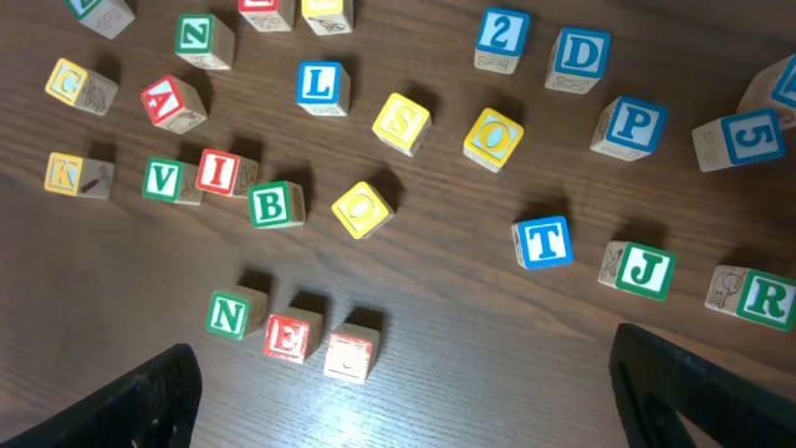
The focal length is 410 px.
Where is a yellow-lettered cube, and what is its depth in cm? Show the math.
Location: (402, 125)
Edge pixels: (391, 145), (414, 104)
Apparent size = √((414 − 391)² + (145 − 104)²) = 47 px
True size ≈ 3.2 cm
Distance from the camera = focal length × true size ÷ apparent size = 410 × 3.2 ÷ 47 = 27.9 cm
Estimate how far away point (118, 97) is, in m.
0.339
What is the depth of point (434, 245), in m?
0.296
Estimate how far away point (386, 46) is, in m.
0.305
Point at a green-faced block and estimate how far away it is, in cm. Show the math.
Location: (648, 263)
Edge pixels: (621, 264), (670, 278)
Apparent size = √((670 − 621)² + (278 − 264)²) = 51 px
True size ≈ 3.0 cm
Distance from the camera = focal length × true size ÷ apparent size = 410 × 3.0 ÷ 51 = 24.1 cm
